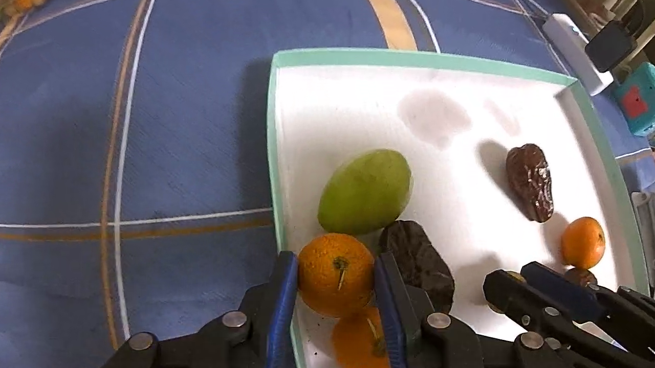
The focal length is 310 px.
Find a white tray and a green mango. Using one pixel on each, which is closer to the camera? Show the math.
White tray: at (429, 57), depth: about 20.1 cm
Green mango: at (364, 191), depth: about 14.3 cm
Depths: 14.3 < 20.1
Closer: green mango
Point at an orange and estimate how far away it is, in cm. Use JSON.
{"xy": [335, 280], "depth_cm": 11.7}
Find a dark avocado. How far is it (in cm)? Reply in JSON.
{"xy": [416, 269], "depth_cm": 14.0}
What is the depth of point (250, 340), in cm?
7.2
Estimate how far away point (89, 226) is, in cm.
14.4
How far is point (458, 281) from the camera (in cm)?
16.6
